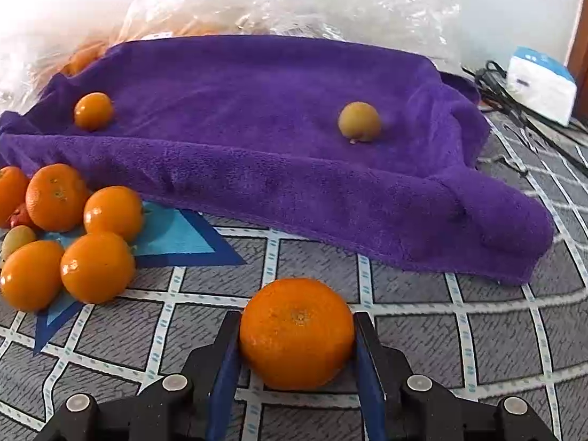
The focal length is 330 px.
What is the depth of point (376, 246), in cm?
14.8
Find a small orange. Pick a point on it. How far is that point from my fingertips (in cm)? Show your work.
Where the fingertips would meet: pixel (299, 327), depth: about 12.9 cm
Small orange: pixel (297, 332), depth: about 9.7 cm
Forward = object depth - fingertip depth = 9.7 - 12.9 = -3.2 cm
Right of the fingertips: about -0.1 cm
Down from the fingertips: about -0.8 cm
Distance = sqrt(forward^2 + right^2 + down^2) = sqrt((-3.2)^2 + (-0.1)^2 + (-0.8)^2) = 3.3 cm
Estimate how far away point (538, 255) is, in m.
0.128
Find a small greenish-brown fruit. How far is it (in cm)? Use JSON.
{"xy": [360, 123], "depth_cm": 19.6}
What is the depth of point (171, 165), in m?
0.152
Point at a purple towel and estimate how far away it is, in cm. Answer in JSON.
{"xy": [226, 125], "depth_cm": 22.0}
